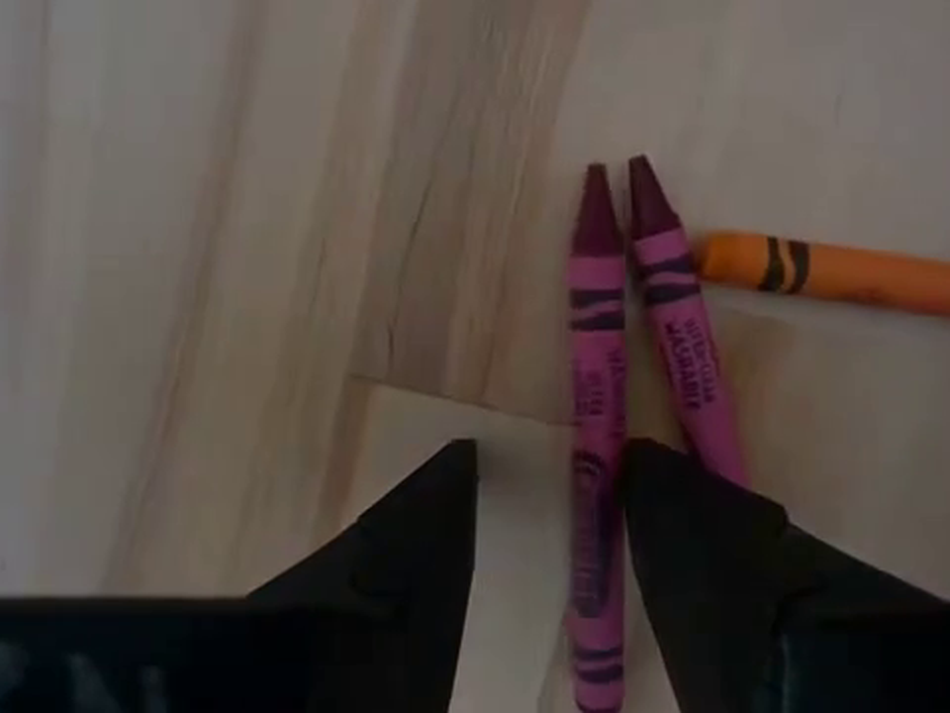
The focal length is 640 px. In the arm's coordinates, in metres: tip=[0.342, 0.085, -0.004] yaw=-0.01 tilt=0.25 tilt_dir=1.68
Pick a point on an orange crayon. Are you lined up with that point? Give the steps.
Orange crayon: pixel (915, 282)
Spot straight below the gripper: (562, 474)
Gap right in the picture ≈ 0.053 m
Gap up in the picture ≈ 0.032 m
Picture right, in the arm's axes = (cos(yaw), sin(yaw)) = (cos(-0.01), sin(-0.01)) = (1.000, -0.010)
Picture up, in the arm's axes = (-sin(yaw), cos(yaw)) = (0.010, 1.000)
Move = gap right × picture right + gap up × picture up = 0.053 × (1.000, -0.010) + 0.032 × (0.010, 1.000) = (0.053, 0.031) m
Target = tip + move = (0.342, 0.085) + (0.053, 0.031) = (0.395, 0.116) m
Length of the move = √(0.053² + 0.031²) = 0.061 m
Lined up (within 0.02 m)? 0.061 ≥ 0.02, so no
